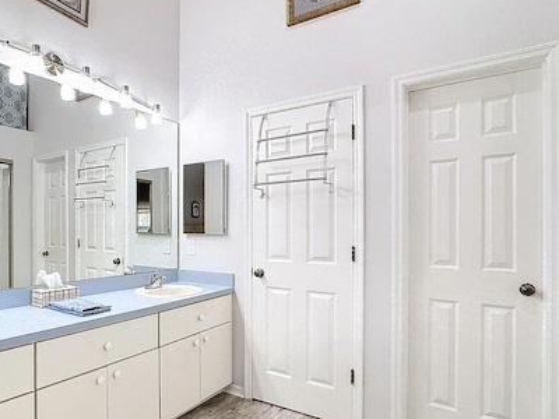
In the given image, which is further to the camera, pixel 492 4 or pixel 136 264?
pixel 136 264

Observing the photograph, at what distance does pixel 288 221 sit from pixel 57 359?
5.17ft

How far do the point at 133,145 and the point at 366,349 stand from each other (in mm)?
2020

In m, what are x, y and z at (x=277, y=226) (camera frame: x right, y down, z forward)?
(-0.03, 0.12, 2.68)

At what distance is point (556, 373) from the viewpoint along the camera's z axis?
2.00 metres

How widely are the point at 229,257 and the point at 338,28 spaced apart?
5.32 ft

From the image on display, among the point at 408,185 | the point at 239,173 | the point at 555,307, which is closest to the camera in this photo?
the point at 555,307

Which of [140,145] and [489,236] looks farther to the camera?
[140,145]

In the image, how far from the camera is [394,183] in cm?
235

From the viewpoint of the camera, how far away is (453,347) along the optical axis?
2292mm

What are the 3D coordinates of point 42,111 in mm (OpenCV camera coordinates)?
(-1324, -552, 2095)

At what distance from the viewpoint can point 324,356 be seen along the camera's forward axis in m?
2.52

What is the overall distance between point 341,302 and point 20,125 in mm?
2078

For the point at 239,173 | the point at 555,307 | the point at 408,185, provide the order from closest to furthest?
the point at 555,307 < the point at 408,185 < the point at 239,173

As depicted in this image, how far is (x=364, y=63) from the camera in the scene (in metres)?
2.48

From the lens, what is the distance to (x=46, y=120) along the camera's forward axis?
6.92 feet

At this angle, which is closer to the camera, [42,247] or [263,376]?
[42,247]

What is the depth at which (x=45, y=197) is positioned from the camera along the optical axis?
2.10 m

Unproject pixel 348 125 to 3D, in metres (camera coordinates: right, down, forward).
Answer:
(0.39, -0.49, 2.50)

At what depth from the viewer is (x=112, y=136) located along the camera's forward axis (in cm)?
258

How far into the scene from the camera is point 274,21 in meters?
2.78

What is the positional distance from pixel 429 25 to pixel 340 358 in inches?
75.4

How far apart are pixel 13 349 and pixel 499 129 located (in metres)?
2.44
